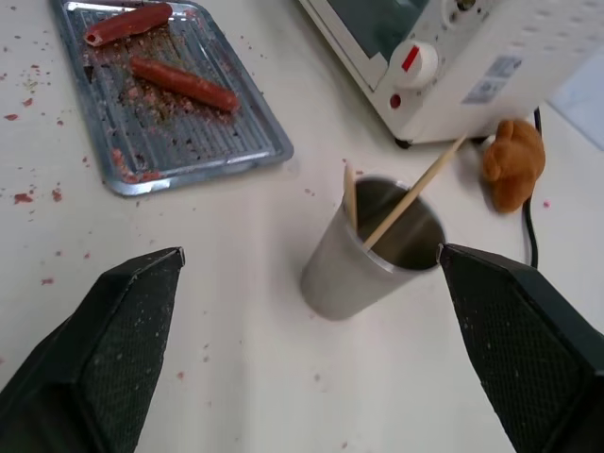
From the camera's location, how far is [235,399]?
0.208 m

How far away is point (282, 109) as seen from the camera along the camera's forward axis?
0.365m

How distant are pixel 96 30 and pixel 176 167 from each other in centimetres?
14.6

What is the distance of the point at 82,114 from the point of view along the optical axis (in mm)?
274

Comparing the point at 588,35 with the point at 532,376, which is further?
the point at 588,35

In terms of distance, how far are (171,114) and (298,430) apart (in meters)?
0.250

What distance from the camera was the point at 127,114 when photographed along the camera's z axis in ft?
0.944

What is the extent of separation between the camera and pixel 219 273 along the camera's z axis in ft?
0.816

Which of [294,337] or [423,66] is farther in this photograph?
[423,66]

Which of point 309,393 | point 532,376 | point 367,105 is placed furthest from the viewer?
point 367,105

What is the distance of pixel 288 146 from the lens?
0.325 m

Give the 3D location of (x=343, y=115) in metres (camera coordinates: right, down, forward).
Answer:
(0.049, -0.116, 0.396)

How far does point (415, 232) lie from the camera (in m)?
0.218

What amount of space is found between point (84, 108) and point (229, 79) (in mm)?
132

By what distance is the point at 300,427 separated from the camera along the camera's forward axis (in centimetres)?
21.1

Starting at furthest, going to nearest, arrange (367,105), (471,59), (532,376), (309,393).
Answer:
(367,105) → (471,59) → (309,393) → (532,376)

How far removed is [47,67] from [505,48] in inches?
14.44

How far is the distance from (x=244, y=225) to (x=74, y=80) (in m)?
0.177

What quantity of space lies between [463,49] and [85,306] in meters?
0.312

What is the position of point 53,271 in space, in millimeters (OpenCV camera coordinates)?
(-142, 27, 213)

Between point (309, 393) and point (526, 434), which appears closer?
point (526, 434)

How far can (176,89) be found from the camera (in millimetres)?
309

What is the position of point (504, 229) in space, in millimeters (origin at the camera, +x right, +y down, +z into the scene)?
(213, 5, 384)
